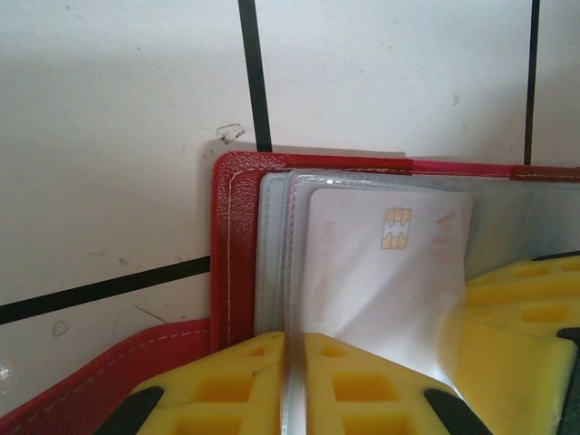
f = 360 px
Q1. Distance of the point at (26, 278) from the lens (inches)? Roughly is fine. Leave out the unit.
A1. 3

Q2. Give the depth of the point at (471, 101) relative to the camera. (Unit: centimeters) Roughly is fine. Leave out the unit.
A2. 11

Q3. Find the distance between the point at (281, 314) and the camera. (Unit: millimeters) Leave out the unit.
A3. 92

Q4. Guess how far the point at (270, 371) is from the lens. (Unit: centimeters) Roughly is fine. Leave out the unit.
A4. 7

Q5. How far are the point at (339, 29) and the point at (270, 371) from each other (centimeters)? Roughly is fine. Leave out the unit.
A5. 8

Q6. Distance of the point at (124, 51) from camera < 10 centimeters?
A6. Yes

